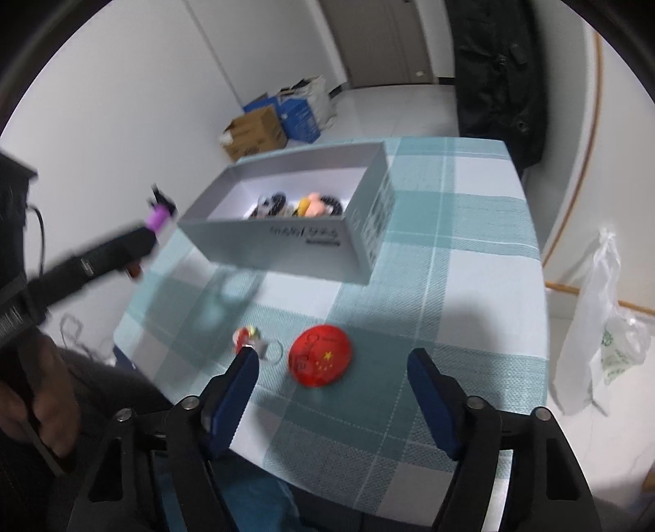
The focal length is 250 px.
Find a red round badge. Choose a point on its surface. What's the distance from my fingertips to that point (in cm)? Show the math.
Where the fingertips would meet: pixel (336, 353), depth ~ 12.9 cm
Red round badge: pixel (321, 354), depth ~ 14.9 cm
Ahead = object depth - fingertip depth = 14.9 - 12.9 = 2.0 cm
Right of the fingertips ~ -0.9 cm
Down from the fingertips ~ 0.6 cm
Distance = sqrt(ahead**2 + right**2 + down**2) = sqrt(2.0**2 + (-0.9)**2 + 0.6**2) = 2.3 cm
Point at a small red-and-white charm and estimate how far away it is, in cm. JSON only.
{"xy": [246, 336], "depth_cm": 17.4}
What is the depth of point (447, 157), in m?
0.241
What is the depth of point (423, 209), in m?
0.205
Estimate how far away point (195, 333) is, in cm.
20.0
